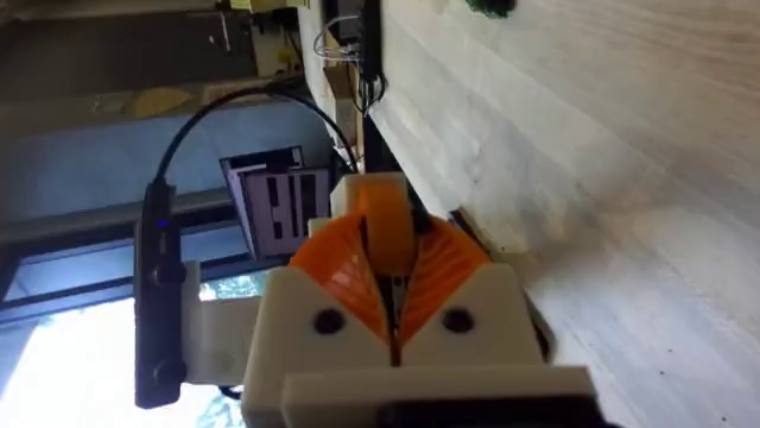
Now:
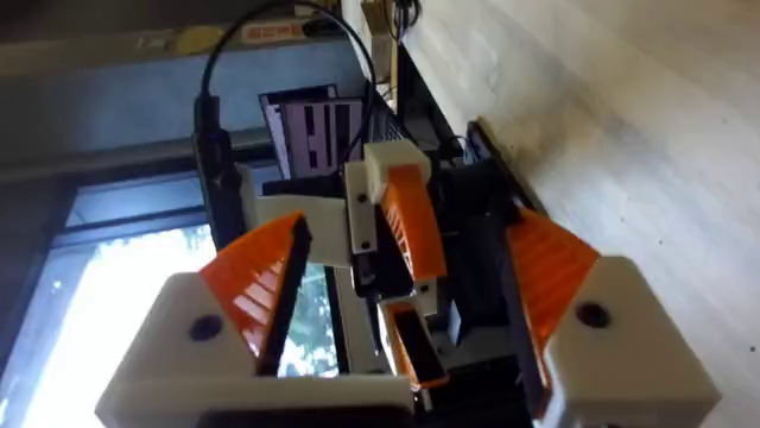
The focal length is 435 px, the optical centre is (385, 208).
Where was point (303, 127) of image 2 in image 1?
[266, 198]
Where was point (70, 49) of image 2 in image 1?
[17, 114]
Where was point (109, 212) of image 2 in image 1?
[55, 283]
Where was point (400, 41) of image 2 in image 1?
[366, 113]
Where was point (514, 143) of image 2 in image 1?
[505, 243]
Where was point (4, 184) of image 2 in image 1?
out of view
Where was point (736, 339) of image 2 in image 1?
out of view
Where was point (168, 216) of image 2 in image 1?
[120, 285]
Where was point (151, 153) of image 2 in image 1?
[103, 219]
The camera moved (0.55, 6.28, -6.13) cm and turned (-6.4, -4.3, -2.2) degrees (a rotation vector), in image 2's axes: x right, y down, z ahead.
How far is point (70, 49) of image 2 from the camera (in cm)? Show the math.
In image 1: (17, 114)
Lens distortion: small
With the camera's turn undone = (17, 114) rotated by (6.4, 4.3, 2.2) degrees = (64, 56)
Disparity in y = 56 - 49 = 7 px, too small to triangulate
Depth by eye ≈ 285.5 cm
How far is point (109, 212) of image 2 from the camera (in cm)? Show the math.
In image 1: (55, 283)
Lens distortion: small
With the camera's turn undone = (55, 283) rotated by (6.4, 4.3, 2.2) degrees = (105, 220)
Disparity in y = 220 - 212 = 8 px, too small to triangulate
Depth by eye ≈ 335.2 cm
